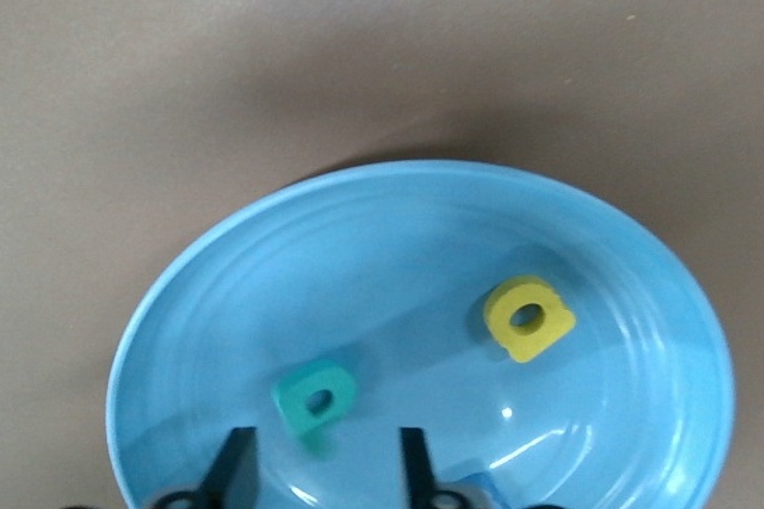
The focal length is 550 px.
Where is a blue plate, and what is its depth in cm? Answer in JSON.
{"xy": [398, 246], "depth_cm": 16.4}
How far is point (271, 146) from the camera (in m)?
0.162
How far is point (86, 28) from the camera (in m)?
0.150
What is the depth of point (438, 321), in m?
0.176
